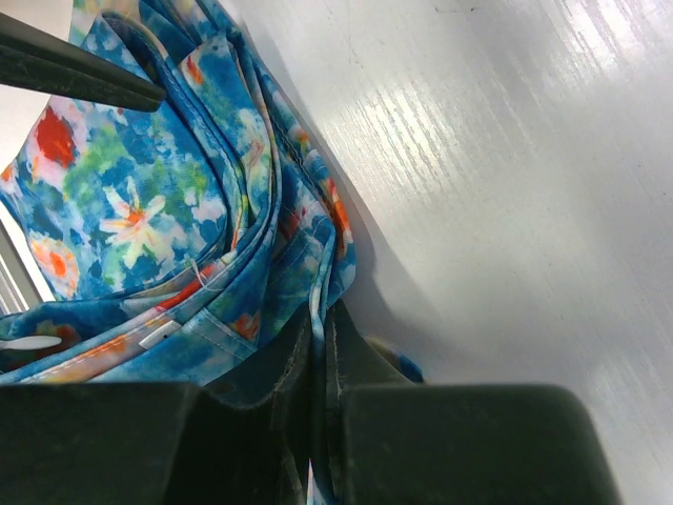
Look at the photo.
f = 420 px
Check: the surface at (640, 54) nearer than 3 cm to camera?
no
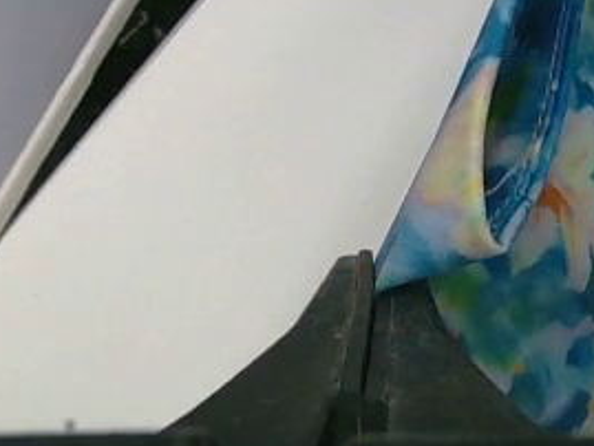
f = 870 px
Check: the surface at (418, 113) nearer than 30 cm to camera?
no
